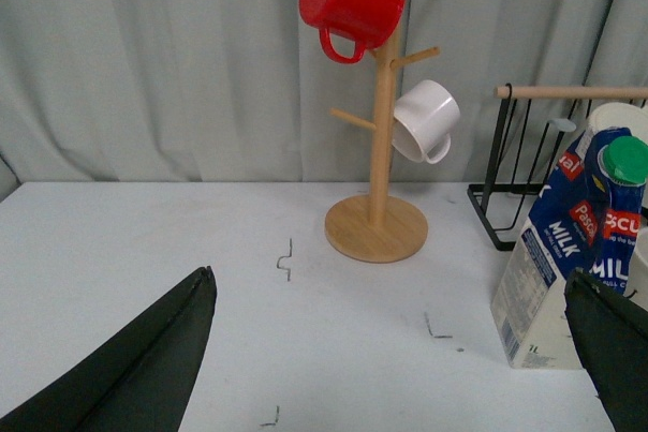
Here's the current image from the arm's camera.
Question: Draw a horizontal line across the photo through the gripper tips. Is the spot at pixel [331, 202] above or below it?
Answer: above

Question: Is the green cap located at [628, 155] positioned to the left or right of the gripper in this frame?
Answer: right

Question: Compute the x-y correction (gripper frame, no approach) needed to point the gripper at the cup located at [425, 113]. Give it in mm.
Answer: 78 mm right / 94 mm down

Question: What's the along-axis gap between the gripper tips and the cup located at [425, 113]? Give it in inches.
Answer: 13.8 in

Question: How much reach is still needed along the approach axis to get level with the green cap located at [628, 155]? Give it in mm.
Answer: 161 mm

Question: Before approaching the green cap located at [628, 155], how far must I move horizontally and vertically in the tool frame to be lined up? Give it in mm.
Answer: 170 mm right / 50 mm down

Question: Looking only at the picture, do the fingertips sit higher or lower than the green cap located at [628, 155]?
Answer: lower

